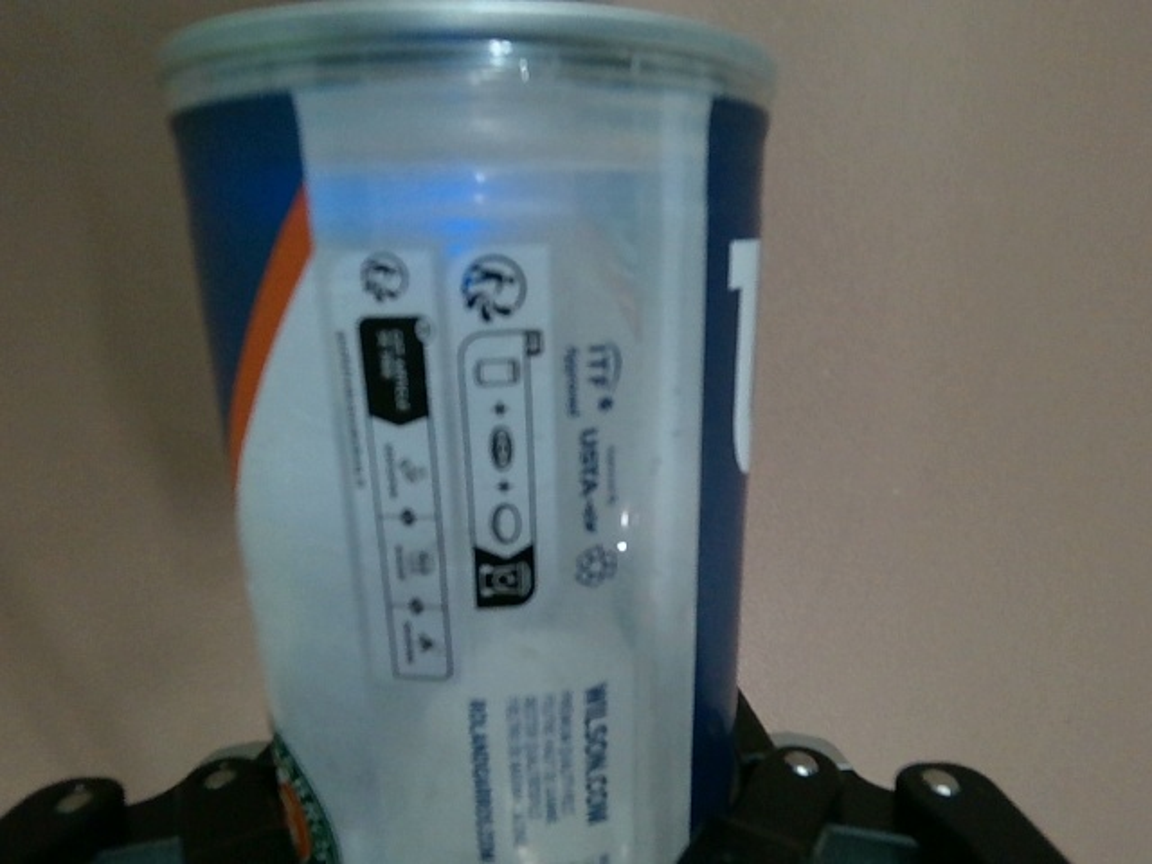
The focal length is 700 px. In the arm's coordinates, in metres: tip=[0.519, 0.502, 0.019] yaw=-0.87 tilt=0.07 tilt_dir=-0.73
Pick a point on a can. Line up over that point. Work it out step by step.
Can: at (474, 215)
Where the gripper would land: (533, 646)
Error right in the image ≈ -0.006 m
Error up in the image ≈ 0.091 m
Image right, in the arm's axes = (cos(yaw), sin(yaw)) = (cos(-0.87), sin(-0.87)) = (0.645, -0.764)
Image up, in the arm's axes = (-sin(yaw), cos(yaw)) = (0.764, 0.645)
Move = error right * image right + error up * image up = -0.006 * (0.645, -0.764) + 0.091 * (0.764, 0.645) = (0.066, 0.063) m
Goal = tip + move = (0.519, 0.502) + (0.066, 0.063) = (0.585, 0.565) m
Length of the move = sqrt(0.066^2 + 0.063^2) = 0.091 m
Already lined up (within 0.02 m)? 0.091 >= 0.02, so no
